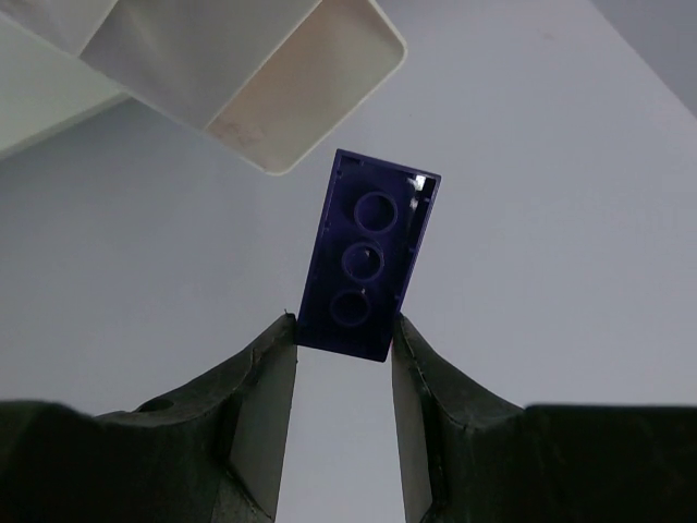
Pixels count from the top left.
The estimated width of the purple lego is 32 millimeters.
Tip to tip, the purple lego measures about 64 millimeters.
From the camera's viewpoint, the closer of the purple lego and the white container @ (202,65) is the purple lego.
